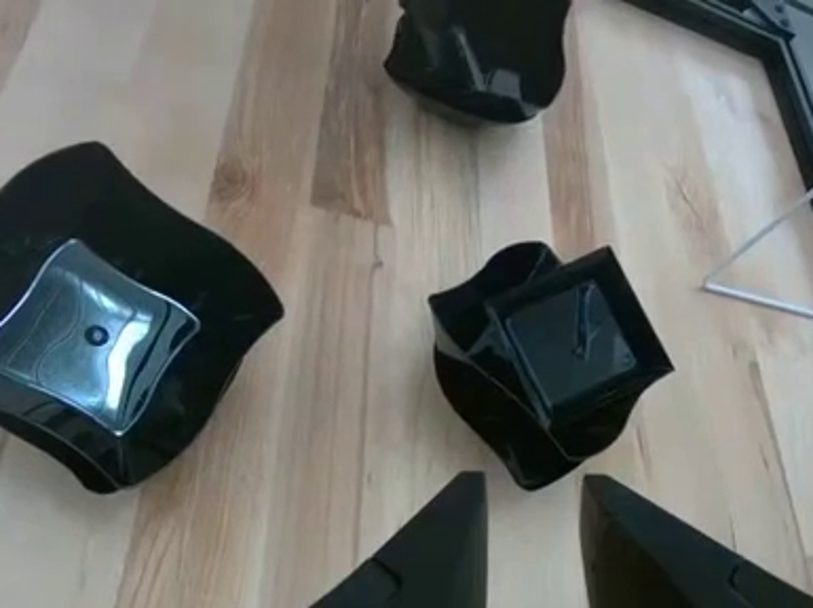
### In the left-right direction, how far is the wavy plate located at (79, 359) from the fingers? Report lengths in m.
Left 0.143m

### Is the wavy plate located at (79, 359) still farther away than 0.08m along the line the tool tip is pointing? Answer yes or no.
Yes

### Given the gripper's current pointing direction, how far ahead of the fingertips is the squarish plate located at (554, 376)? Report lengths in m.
0.183m

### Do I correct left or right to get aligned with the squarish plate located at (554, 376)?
Right

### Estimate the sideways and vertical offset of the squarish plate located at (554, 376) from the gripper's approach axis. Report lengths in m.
Right 0.026m; down 0.046m

